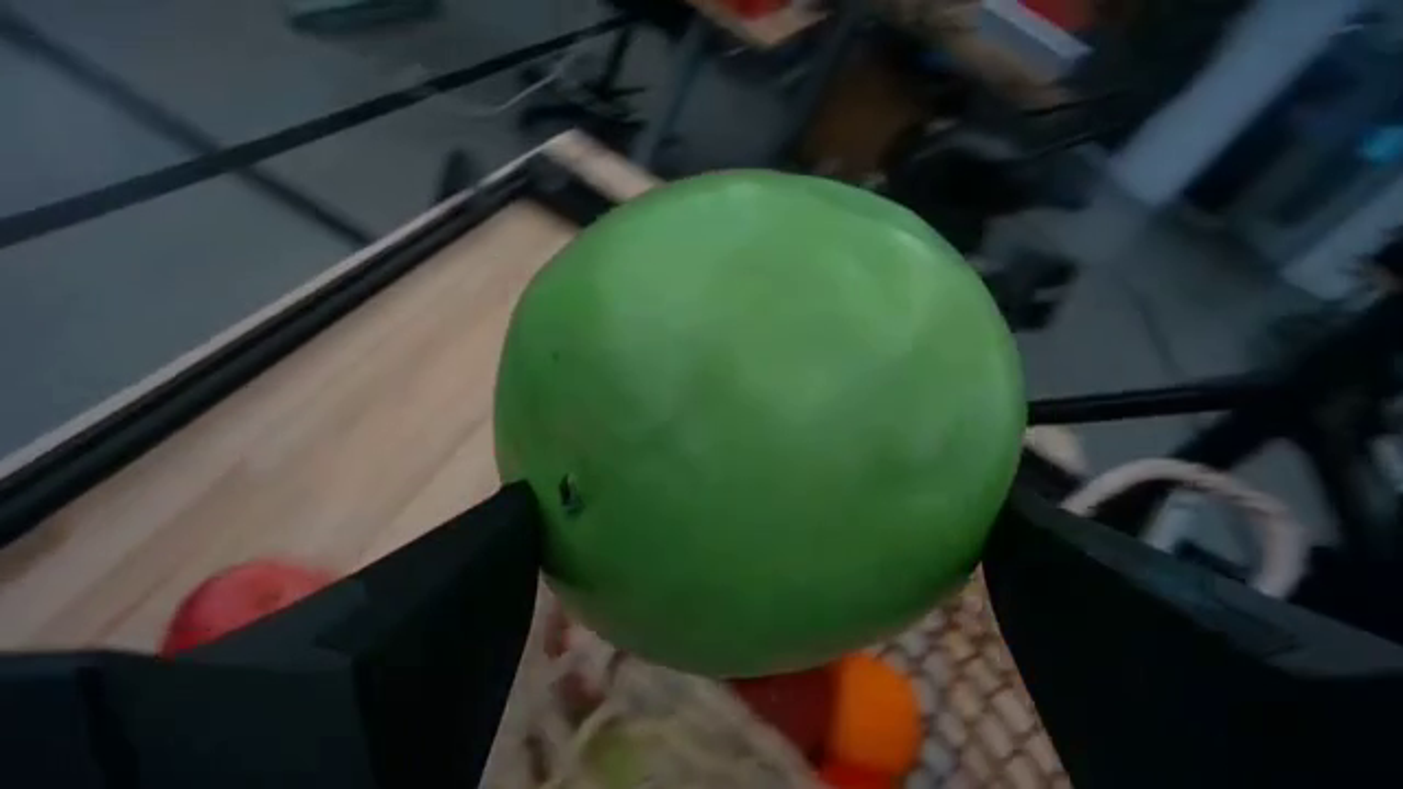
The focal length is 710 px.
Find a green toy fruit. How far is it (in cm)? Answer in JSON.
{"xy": [761, 380], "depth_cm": 8.5}
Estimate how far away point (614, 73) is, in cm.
324.8
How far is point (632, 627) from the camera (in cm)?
9.8
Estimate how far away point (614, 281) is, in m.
0.092
